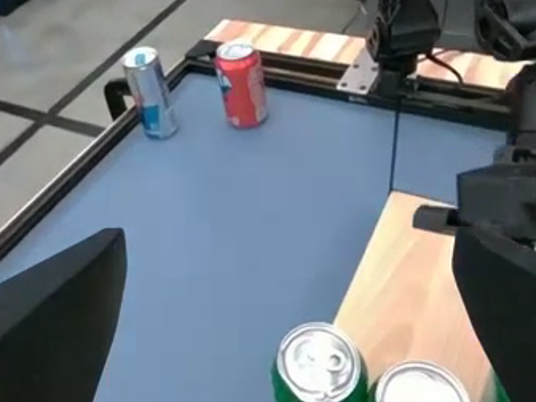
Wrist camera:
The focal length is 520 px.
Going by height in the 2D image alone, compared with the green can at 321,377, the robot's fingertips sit higher.
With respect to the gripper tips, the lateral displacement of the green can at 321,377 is 4 cm right.
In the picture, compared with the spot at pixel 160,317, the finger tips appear higher.
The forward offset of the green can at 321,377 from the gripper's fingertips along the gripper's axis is 16 cm.
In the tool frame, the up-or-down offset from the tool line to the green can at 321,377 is 18 cm down.
